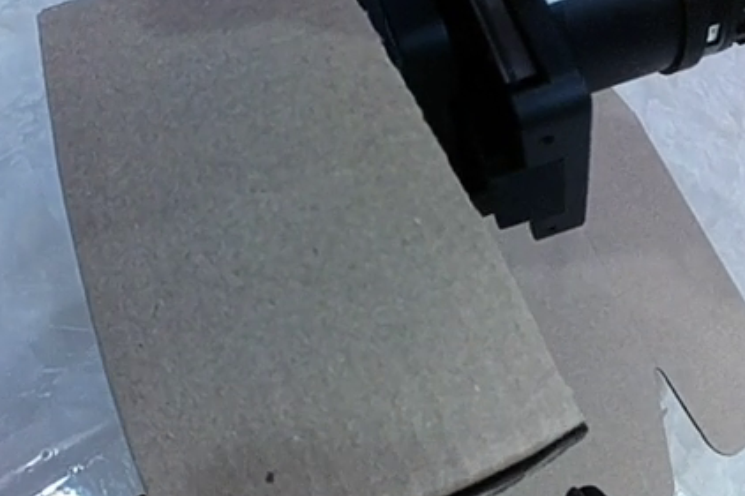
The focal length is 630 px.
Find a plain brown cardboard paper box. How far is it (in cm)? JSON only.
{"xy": [331, 369], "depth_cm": 8.0}
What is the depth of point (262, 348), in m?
0.08
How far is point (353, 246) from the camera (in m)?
0.09
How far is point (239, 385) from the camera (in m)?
0.08
